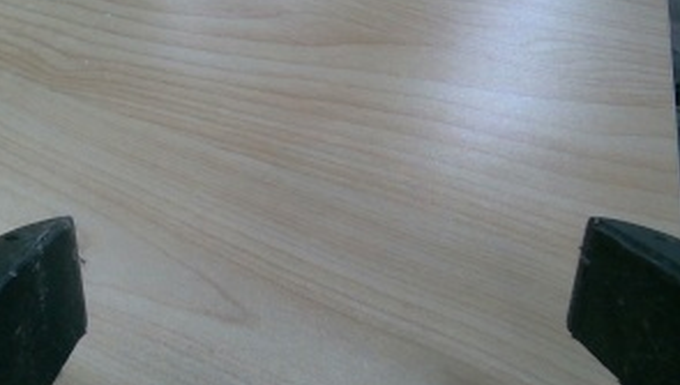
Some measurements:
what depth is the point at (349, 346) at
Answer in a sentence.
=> The photo places the point at (349, 346) at a depth of 11.6 centimeters.
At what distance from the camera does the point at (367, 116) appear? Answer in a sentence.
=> The point at (367, 116) sits 16.9 centimeters from the camera.
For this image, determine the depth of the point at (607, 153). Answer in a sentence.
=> Looking through the camera, the point at (607, 153) is about 16.6 centimeters away.
